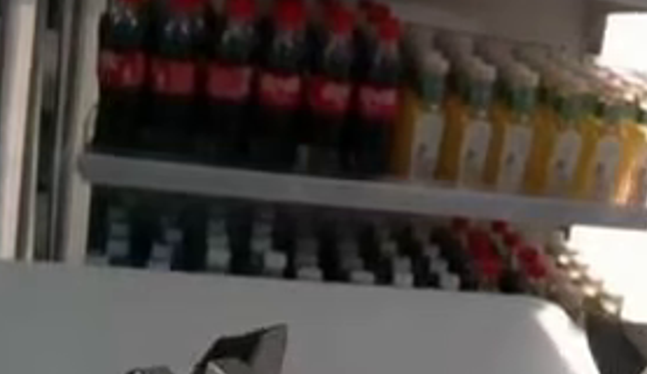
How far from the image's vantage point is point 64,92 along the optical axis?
1026mm

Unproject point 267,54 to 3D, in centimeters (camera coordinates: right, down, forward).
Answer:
(-7.5, -18.7, 109.5)

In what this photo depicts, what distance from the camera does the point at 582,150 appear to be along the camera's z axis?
3.851 ft

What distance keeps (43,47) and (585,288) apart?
0.910 metres

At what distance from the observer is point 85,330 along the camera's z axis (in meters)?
0.484

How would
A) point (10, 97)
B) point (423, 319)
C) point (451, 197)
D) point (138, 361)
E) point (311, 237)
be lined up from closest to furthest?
point (138, 361) < point (423, 319) < point (10, 97) < point (451, 197) < point (311, 237)

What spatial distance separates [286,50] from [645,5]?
577 millimetres

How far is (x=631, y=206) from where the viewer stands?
1.187m

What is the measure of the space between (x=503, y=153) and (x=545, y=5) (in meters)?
0.486

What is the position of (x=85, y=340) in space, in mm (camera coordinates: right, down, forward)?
(-138, 90, 475)

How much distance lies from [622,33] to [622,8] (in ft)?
0.494

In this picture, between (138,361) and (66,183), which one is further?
(66,183)

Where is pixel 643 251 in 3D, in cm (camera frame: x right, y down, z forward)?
(80.0, 16.1, 183.2)

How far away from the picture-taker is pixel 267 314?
1.758 feet

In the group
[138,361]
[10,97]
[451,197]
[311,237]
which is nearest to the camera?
[138,361]

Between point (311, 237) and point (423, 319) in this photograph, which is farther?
point (311, 237)

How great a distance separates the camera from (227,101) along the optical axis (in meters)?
1.097

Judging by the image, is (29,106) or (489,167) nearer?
(29,106)

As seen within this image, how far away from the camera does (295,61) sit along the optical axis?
3.600 feet

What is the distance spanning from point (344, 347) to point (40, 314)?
0.617 ft

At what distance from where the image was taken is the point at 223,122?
110.6cm

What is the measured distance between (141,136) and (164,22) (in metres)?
0.163

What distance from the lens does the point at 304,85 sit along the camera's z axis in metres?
1.113
